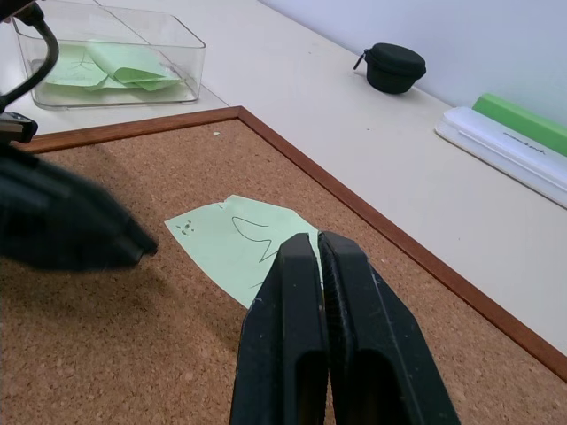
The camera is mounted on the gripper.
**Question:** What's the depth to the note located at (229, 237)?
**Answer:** 0.21 meters.

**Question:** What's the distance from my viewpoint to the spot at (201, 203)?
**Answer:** 0.23 meters.

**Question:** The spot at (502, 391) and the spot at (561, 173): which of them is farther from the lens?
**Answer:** The spot at (561, 173).

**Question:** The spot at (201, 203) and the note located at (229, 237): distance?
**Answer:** 0.03 meters.

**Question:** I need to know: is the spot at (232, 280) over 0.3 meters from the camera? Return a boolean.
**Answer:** False

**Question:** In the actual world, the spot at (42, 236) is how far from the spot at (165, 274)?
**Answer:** 0.07 meters.

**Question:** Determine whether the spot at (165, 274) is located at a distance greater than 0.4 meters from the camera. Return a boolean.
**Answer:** False

